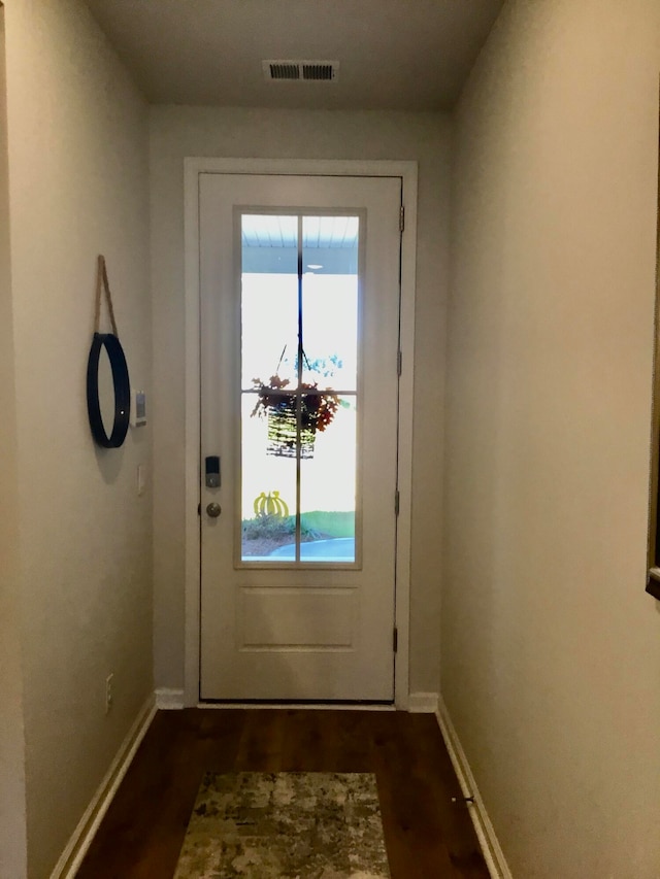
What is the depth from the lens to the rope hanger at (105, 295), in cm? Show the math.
Edge pixels: (99, 254), (99, 332)
True size across the view: about 24.4 cm
Size in pixels = 332 - 254 = 78 px
Focal length: about 620 px
Distance = focal length * true size / size in pixels = 620 * 24.4 / 78 = 193.9 cm
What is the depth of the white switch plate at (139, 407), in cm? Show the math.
Edge pixels: (138, 391), (138, 427)
True size across the view: about 13.7 cm
Size in pixels = 427 - 391 = 36 px
Distance = focal length * true size / size in pixels = 620 * 13.7 / 36 = 235.9 cm
